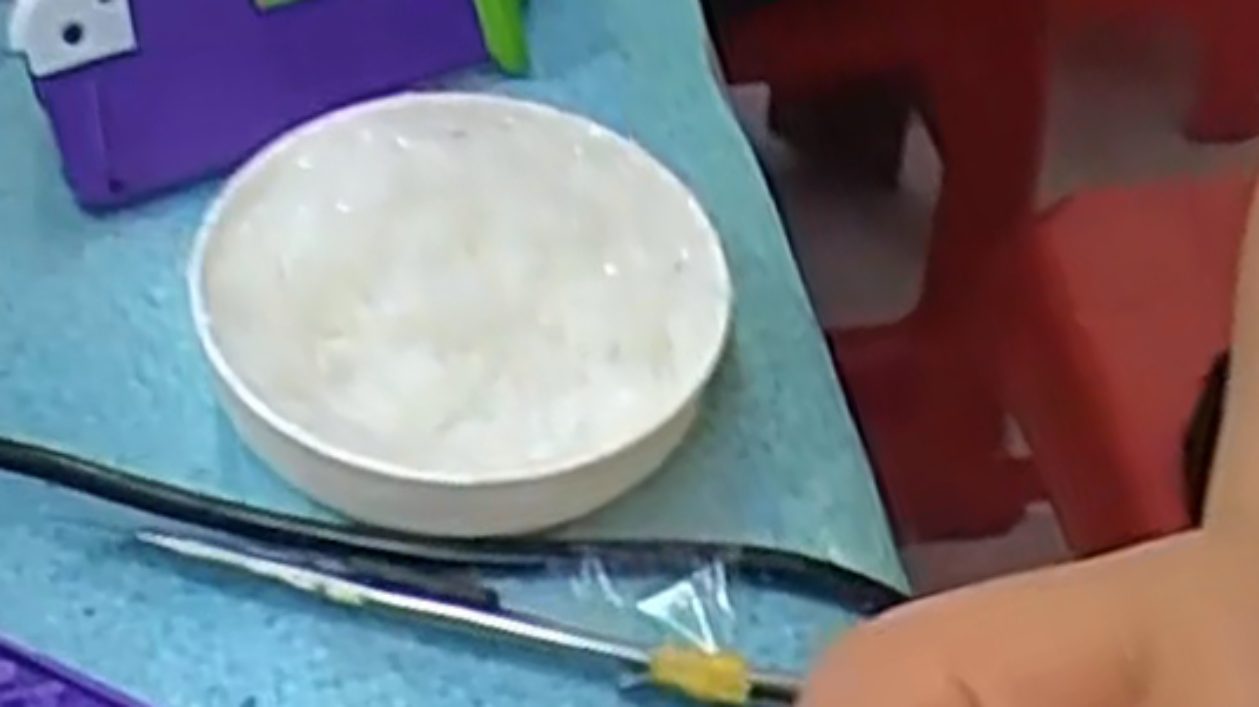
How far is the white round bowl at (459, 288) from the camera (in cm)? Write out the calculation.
Endpoints: (188, 304), (733, 304)
Real size ≈ 11.4 cm
Size in the image = 733 - 188 = 545 px
Focal length ≈ 1790 px
Depth = focal length · real size / size in the image = 1790 · 11.4 / 545 = 37.4 cm
